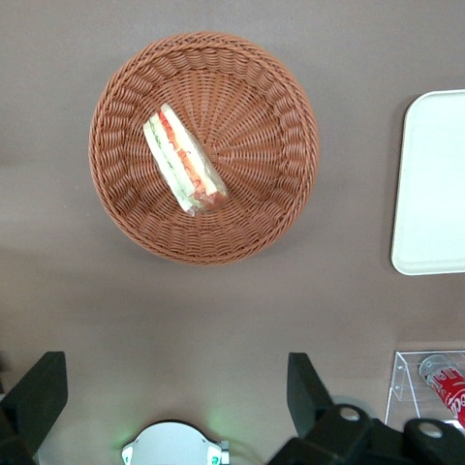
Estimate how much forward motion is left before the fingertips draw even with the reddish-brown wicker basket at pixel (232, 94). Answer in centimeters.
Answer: 36.0 centimeters
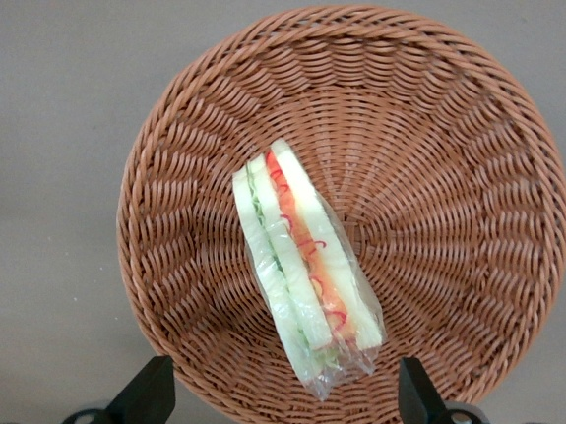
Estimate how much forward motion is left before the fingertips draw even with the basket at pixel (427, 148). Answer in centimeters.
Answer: 12.5 centimeters
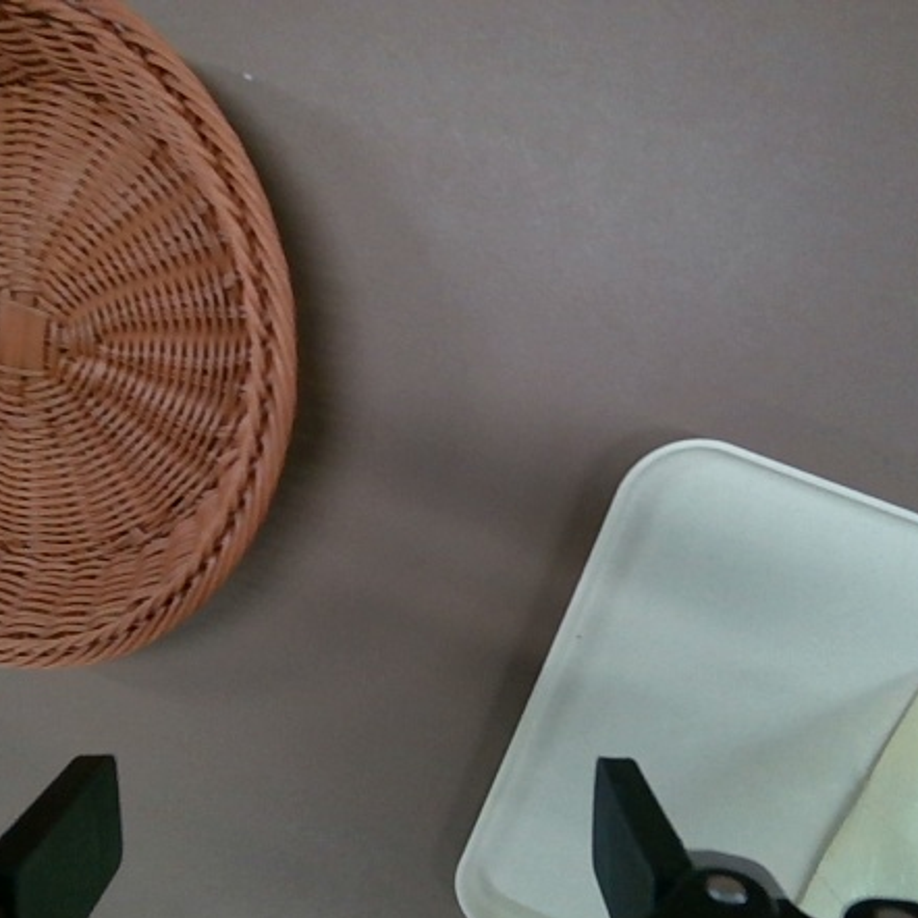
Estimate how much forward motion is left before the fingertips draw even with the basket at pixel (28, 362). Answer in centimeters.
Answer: 23.0 centimeters
